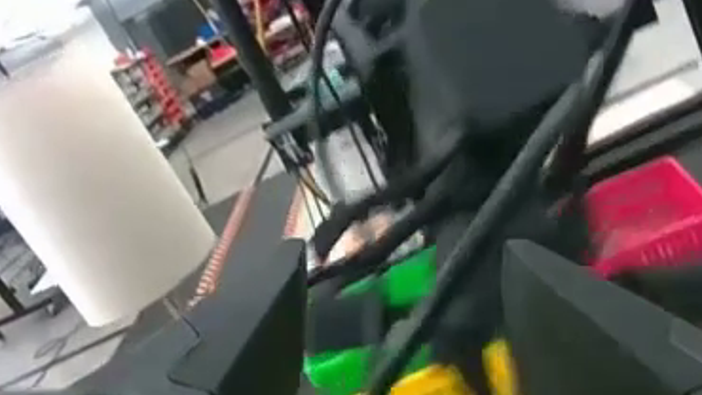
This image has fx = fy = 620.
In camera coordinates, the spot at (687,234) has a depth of 0.50 m.
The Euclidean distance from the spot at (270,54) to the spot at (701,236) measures 0.84 m.
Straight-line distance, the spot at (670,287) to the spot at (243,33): 0.98 m.
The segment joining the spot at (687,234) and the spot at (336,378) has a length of 0.32 m.
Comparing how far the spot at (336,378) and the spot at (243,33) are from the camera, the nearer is the spot at (336,378).
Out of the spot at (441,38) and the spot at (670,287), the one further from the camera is the spot at (670,287).
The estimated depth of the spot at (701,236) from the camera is 0.50 m.
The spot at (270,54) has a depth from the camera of 1.15 m.
